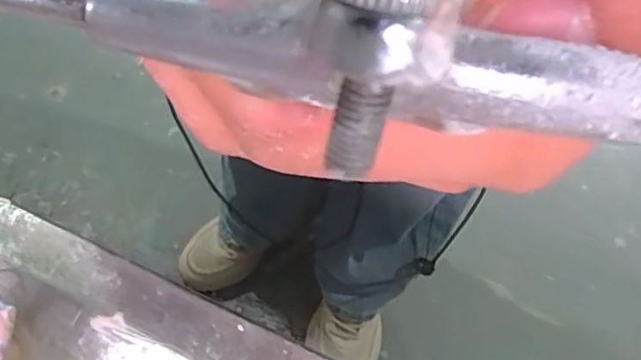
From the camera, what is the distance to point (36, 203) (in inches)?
39.28

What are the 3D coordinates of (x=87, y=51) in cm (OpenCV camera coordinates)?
(-48.6, -27.0, 117.0)

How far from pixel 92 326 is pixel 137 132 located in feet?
3.154

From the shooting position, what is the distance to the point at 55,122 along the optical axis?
1.081m

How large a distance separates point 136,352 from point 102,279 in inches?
1.02

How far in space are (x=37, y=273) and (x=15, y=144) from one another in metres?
1.001

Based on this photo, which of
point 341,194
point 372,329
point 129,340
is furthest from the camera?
point 372,329

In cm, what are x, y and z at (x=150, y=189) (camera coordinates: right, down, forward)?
(-31.0, 1.7, 104.2)

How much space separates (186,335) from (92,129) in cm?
99.6

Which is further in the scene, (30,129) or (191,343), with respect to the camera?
(30,129)

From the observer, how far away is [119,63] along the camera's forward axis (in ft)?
3.763

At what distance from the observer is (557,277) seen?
106.8cm

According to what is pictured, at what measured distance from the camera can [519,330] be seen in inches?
40.97

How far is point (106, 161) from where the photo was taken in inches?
41.48

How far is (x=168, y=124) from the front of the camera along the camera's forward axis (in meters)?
1.101

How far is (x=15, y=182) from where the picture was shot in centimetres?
100.9

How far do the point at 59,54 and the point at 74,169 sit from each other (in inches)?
11.86

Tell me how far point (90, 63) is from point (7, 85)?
6.98 inches

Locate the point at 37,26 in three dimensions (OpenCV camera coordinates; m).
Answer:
(-0.614, -0.336, 1.196)

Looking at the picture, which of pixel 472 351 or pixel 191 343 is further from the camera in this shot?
pixel 472 351

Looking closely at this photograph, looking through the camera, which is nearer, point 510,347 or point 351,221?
point 351,221

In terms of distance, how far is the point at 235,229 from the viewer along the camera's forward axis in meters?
0.939

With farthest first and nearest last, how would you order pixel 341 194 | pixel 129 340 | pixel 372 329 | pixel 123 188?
pixel 123 188, pixel 372 329, pixel 341 194, pixel 129 340
